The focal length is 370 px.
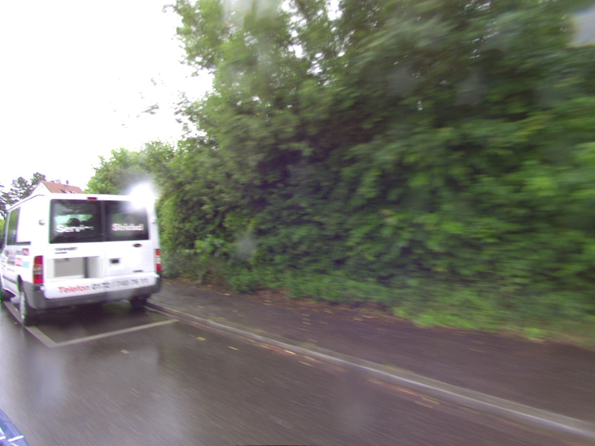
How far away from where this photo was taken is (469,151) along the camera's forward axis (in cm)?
502

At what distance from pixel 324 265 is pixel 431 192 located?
208 cm

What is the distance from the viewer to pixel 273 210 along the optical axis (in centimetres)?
730

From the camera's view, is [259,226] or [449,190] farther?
[259,226]

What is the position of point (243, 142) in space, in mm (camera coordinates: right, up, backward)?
(-902, 1302, -6104)

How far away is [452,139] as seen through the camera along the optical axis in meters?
4.63

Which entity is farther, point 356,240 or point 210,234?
point 210,234

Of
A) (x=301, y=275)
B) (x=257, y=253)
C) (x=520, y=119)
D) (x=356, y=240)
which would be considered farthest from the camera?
(x=257, y=253)

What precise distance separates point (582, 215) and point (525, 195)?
0.60 meters

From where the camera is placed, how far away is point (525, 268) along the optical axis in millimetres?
4605

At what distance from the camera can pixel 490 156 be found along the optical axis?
4.96 m

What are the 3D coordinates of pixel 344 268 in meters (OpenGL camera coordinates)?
(0.82, -0.78, -6.58)

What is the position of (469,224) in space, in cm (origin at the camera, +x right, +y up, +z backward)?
(220, -2, -487)

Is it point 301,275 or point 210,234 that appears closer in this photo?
point 301,275

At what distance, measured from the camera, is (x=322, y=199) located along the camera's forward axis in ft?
22.6

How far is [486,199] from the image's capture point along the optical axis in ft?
16.8

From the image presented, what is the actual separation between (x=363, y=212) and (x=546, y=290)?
8.41ft

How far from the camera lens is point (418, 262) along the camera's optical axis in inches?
217

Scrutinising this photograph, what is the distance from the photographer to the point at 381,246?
5890 millimetres

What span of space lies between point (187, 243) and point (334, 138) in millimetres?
4906

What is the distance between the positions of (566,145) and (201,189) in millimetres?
6347

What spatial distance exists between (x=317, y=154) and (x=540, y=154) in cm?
351

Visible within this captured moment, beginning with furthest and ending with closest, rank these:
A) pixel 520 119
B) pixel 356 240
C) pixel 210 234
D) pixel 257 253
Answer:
1. pixel 210 234
2. pixel 257 253
3. pixel 356 240
4. pixel 520 119
